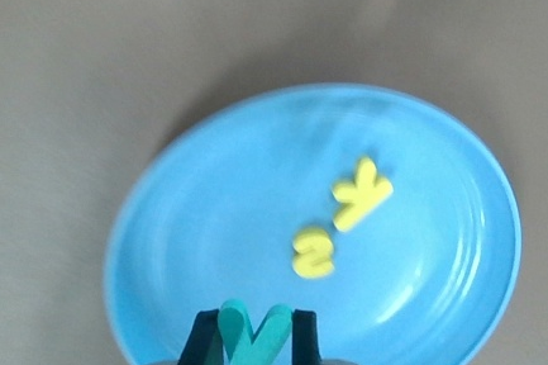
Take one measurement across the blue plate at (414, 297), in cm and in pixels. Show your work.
Real size ≈ 18.7 cm
Edge pixels: (119, 214), (519, 250)
Apparent size = sqrt((519 - 119)^2 + (250 - 214)^2) = 402 px
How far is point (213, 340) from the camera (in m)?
0.145
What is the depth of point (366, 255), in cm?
25.1
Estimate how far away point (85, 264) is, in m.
0.236
